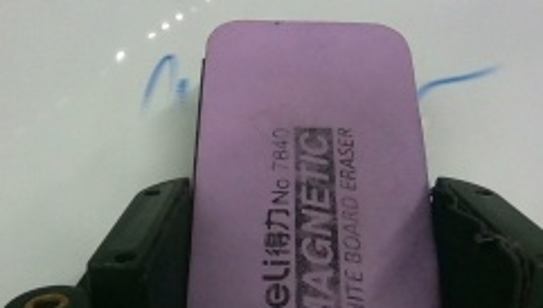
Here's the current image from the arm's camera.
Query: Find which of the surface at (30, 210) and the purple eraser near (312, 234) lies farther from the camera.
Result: the surface at (30, 210)
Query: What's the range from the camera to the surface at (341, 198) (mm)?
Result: around 92 mm
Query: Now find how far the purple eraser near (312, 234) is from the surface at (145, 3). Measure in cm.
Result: around 12.0 cm
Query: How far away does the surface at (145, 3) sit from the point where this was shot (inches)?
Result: around 6.8 in
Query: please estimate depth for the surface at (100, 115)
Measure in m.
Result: around 0.151 m
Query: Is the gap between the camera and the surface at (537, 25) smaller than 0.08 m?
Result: nope
